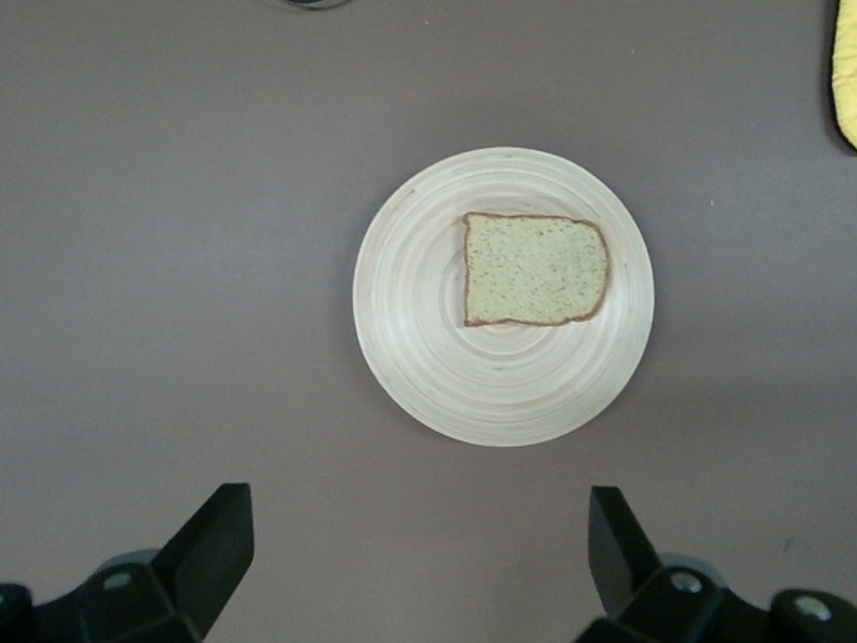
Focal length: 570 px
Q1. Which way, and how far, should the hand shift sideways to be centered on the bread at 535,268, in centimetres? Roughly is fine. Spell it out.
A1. right by nine centimetres

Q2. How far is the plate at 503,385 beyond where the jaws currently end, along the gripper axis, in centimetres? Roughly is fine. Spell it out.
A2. forty-three centimetres

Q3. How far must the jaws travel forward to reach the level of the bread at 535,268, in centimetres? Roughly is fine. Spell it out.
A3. forty-two centimetres

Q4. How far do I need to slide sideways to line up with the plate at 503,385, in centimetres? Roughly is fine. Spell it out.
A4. right by six centimetres

